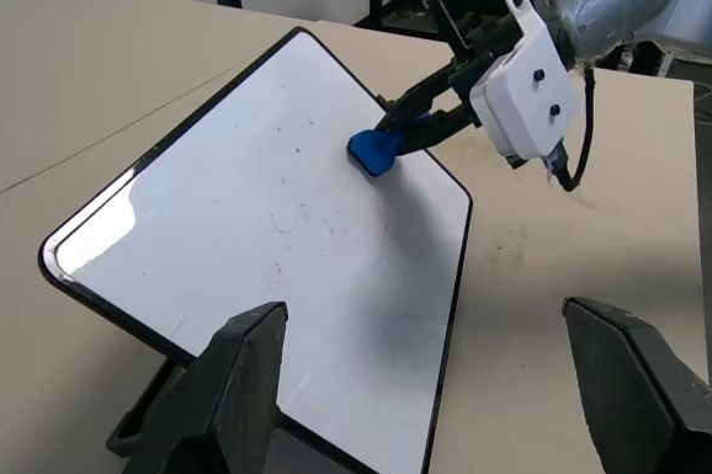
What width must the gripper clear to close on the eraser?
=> About 35 millimetres.
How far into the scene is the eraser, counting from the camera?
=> About 336 millimetres.
